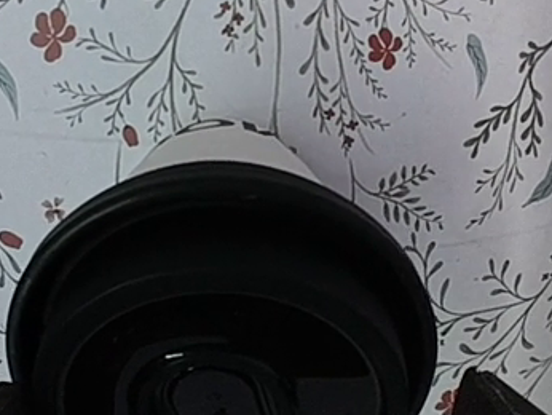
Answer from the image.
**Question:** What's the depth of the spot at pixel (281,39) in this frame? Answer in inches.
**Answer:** 7.4 inches.

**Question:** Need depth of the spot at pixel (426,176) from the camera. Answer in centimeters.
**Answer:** 21.2 centimeters.

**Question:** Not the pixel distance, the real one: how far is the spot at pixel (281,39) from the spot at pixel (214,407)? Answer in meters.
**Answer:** 0.136 meters.

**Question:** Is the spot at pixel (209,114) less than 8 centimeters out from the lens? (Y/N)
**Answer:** N.

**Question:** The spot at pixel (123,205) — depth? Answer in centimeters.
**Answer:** 8.9 centimeters.

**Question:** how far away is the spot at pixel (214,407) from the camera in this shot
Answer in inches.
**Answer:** 3.6 inches.

